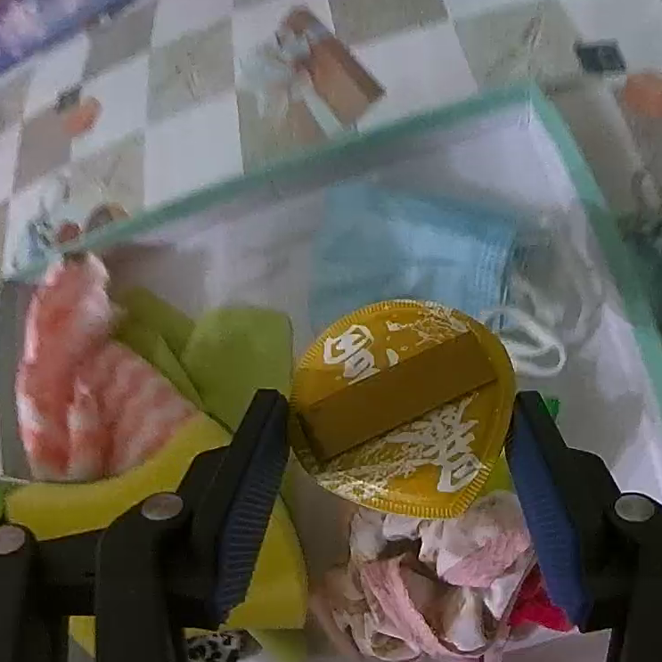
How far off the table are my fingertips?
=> About 3.5 inches.
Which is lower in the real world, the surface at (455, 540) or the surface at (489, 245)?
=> The surface at (489, 245).
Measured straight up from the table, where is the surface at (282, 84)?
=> About 0.0 inches.
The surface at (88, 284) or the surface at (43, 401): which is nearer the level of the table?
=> The surface at (88, 284).
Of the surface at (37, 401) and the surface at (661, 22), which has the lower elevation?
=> The surface at (661, 22).
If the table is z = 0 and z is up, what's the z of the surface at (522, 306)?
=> About 0.9 inches.
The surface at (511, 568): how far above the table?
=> About 2.1 inches.
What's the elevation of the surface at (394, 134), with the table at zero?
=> About 1.0 inches.
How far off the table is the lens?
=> About 8.7 inches.
